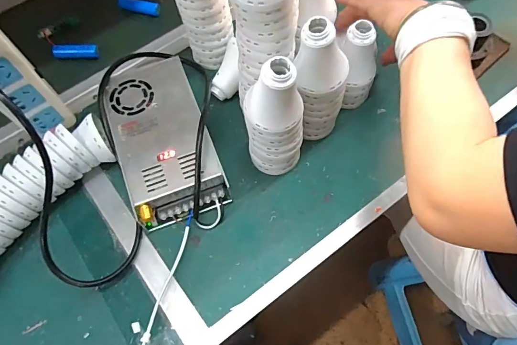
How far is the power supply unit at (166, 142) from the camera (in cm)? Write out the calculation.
Opposite edges: (128, 62), (183, 217)
Real span ≈ 22.0 cm
Span in the image = √((183 − 128)² + (217 − 62)²) = 164 px
Focal length ≈ 370 px
Distance = focal length × real span / span in the image = 370 × 22.0 / 164 = 49.6 cm
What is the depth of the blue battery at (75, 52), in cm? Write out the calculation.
Opposite edges: (51, 51), (98, 51)
Real span ≈ 7.3 cm
Span in the image = 98 − 51 = 47 px
Distance = focal length × real span / span in the image = 370 × 7.3 / 47 = 57.5 cm
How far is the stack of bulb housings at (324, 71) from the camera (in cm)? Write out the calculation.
Opposite edges: (313, 17), (328, 135)
Real span ≈ 14.3 cm
Span in the image = √((328 − 313)² + (135 − 17)²) = 119 px
Distance = focal length × real span / span in the image = 370 × 14.3 / 119 = 44.5 cm
